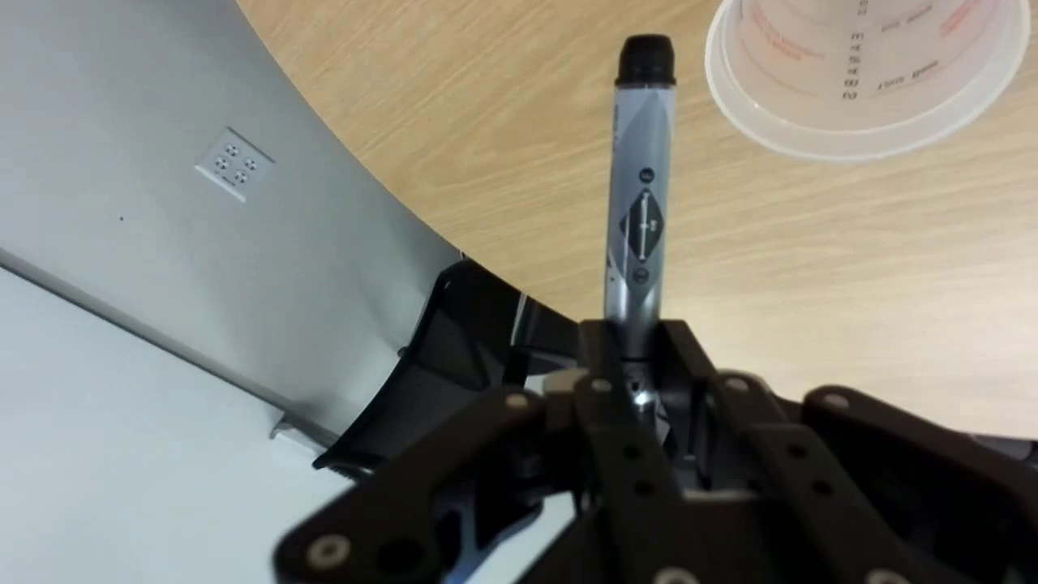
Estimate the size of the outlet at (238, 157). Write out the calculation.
Real span ≈ 12.2 cm
Edges: (219, 185), (250, 142)
Span in pixels = √((250 - 219)² + (185 - 142)²) = 53 px
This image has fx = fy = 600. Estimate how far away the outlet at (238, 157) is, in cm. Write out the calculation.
Distance from the camera = focal length · real span / span in pixels = 600 · 12.2 / 53 = 138.1 cm
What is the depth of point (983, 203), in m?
0.362
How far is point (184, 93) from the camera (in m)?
1.247
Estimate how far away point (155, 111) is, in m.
1.199
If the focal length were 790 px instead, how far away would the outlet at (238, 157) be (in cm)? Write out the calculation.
Distance from the camera = focal length · real span / span in pixels = 790 · 12.2 / 53 = 181.8 cm
